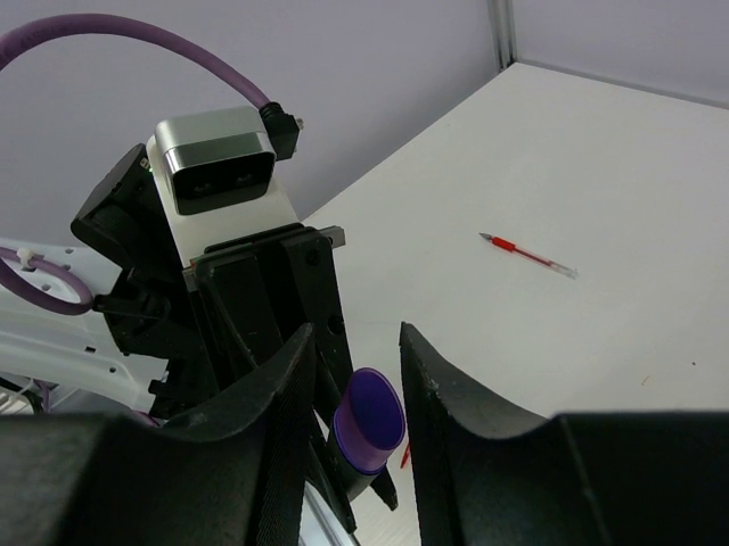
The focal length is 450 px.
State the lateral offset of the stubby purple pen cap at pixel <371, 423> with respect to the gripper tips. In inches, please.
Right: 0.2 inches.

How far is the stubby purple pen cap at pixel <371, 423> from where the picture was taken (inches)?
5.5 inches.

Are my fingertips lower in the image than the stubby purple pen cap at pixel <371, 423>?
No.

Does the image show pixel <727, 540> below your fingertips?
Yes.

